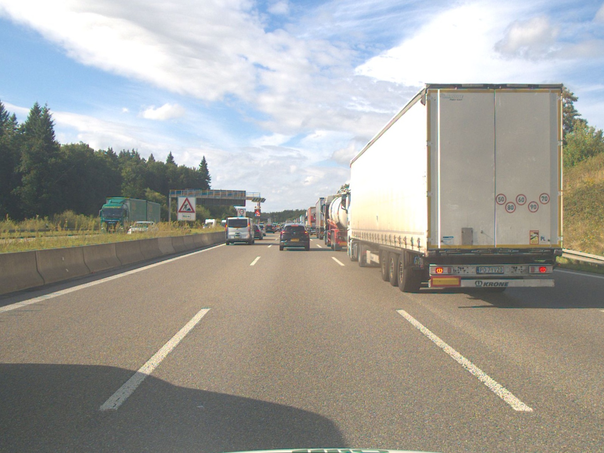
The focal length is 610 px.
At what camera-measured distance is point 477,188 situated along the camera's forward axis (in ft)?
36.6

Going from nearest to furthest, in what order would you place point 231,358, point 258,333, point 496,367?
1. point 496,367
2. point 231,358
3. point 258,333

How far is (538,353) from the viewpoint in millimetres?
7402

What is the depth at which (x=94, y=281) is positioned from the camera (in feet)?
54.4

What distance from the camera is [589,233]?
2946 centimetres

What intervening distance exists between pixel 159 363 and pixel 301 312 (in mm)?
4105

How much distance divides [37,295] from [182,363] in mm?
7900

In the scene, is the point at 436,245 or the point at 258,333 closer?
the point at 258,333

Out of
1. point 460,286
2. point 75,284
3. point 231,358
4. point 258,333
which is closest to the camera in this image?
point 231,358

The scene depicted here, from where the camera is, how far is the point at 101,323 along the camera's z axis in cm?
937

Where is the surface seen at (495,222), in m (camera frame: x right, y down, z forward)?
(3.57, -0.06, 11.20)

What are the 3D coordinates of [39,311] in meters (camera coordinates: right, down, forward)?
(-4.62, 1.42, 10.79)

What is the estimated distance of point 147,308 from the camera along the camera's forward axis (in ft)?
36.5

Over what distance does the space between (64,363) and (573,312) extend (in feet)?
27.4

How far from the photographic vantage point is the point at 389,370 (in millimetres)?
6472

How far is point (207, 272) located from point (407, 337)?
39.5 ft

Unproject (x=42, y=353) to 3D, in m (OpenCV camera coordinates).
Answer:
(-3.05, 1.42, 7.21)

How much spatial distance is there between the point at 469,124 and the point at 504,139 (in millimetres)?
726

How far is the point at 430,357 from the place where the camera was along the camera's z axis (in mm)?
7110

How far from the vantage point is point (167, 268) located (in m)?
21.5

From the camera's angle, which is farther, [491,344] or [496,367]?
[491,344]

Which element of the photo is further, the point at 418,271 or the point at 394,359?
the point at 418,271

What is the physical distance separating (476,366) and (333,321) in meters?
3.37
